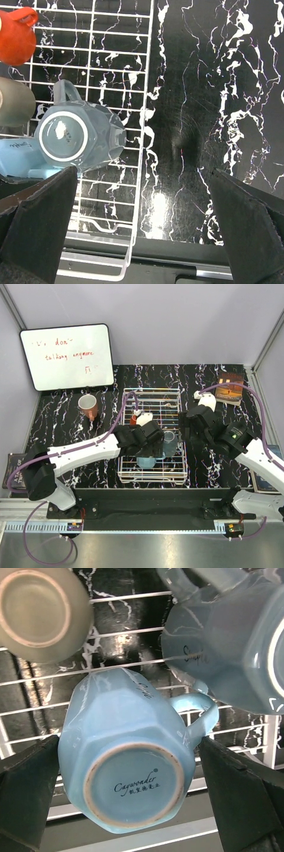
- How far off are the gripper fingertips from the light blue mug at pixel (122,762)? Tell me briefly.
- Estimated at 2.2 inches.
